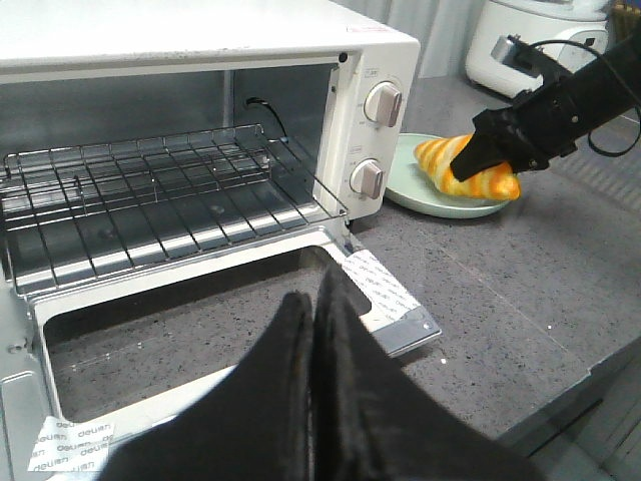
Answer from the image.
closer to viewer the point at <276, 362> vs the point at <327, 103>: the point at <276, 362>
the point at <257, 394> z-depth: 0.074 metres
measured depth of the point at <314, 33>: 0.381 metres
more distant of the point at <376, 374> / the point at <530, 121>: the point at <530, 121>
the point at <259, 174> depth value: 0.545 metres
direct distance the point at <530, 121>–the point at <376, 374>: 0.460 metres
